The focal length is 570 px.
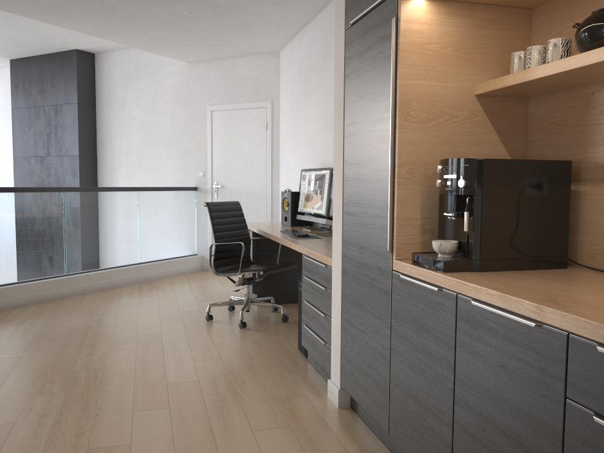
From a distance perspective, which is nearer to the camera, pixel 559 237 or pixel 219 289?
pixel 559 237

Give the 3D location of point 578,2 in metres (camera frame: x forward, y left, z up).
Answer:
(2.10, -1.02, 0.82)

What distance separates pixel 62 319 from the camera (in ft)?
15.7

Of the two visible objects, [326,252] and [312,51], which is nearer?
[326,252]

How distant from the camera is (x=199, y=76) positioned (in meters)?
7.36

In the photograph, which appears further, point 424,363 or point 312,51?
point 312,51

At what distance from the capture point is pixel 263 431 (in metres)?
2.65

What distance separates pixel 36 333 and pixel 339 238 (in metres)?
2.74

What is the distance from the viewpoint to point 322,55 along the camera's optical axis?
5135mm

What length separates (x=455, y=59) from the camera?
2.28 m

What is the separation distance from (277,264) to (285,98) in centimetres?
245

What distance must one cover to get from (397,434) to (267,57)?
17.8 feet

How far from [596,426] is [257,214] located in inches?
234

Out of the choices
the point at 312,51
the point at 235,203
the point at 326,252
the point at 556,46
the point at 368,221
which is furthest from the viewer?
the point at 312,51

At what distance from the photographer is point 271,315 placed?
4.98 metres

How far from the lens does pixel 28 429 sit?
266cm

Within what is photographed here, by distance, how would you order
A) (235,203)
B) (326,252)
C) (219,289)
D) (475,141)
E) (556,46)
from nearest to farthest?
(556,46) < (475,141) < (326,252) < (235,203) < (219,289)

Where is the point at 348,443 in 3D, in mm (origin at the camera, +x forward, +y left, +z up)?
(2529, -209, -965)

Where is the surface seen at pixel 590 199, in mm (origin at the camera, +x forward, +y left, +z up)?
(2054, -1041, 96)

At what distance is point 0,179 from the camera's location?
9552mm

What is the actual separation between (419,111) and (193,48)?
16.3 feet

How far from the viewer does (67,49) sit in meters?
8.01

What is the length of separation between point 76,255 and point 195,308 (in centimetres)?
158
